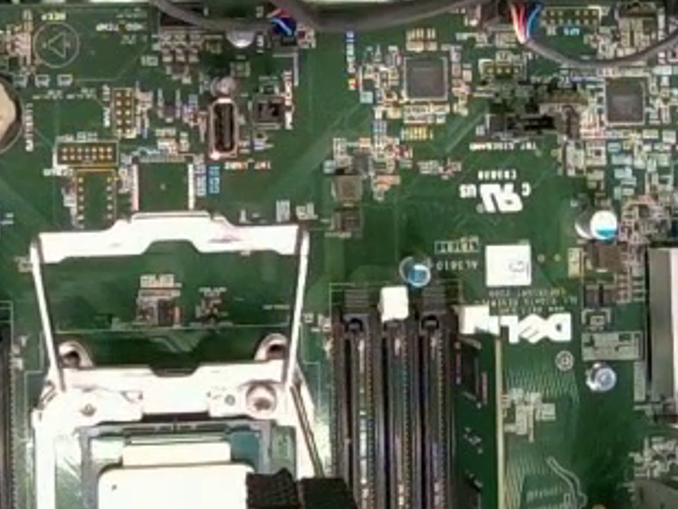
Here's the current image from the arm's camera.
(1) In the actual world, point (352, 172) is how far from the cpu cover at (172, 229) in cm? Round it. Just the number.
Solution: 5
(2) what is distance of point (409, 402) to the camera
(in cm) Round it. Just the number.
Solution: 25
(3) Can you measure point (44, 161) to point (409, 402) in cm? Round it. Just the number.
Solution: 12
(4) Straight-line distance, point (407, 273) to point (255, 115) in cm? Round it. Just the number.
Solution: 6
(5) How far is point (352, 172) from me, looking through this camera in cm? Round it. Just the number.
Solution: 24
